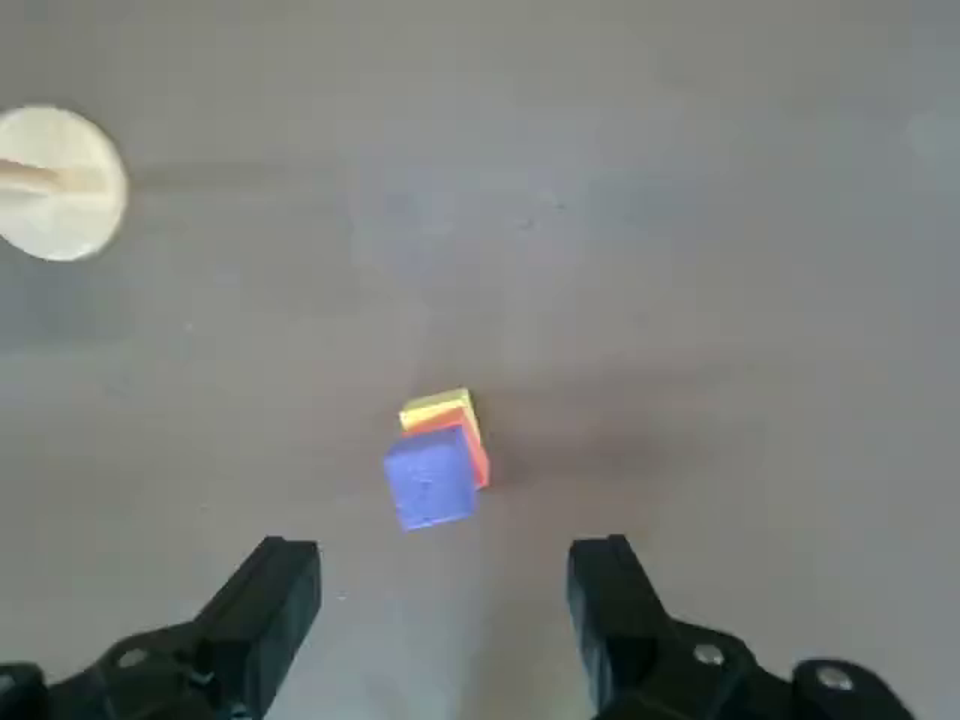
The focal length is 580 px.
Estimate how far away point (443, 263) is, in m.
0.582
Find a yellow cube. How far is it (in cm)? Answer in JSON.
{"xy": [422, 408], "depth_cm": 55.1}
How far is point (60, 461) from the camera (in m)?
0.632
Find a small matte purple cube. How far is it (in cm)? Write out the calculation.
Position in the image: (428, 465)
Opposite edges: (421, 433), (441, 523)
Apparent size = √((441 - 421)² + (523 - 433)²) = 92 px
Real size ≈ 6.8 cm
Depth = focal length · real size / apparent size = 580 · 6.8 / 92 = 42.9 cm
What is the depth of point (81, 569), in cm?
65.4
